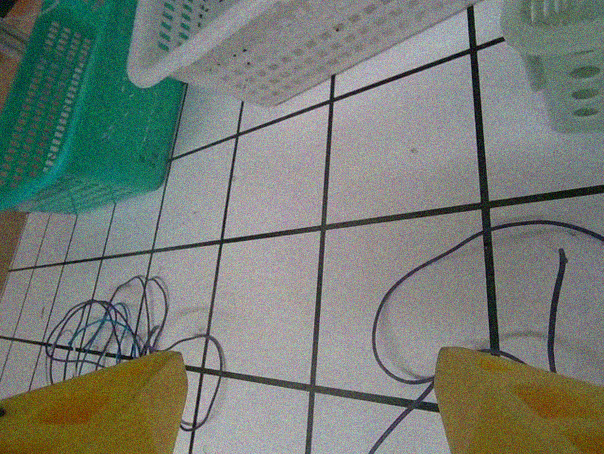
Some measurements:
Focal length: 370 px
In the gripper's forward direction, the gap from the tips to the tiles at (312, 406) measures 8.0 centimetres.
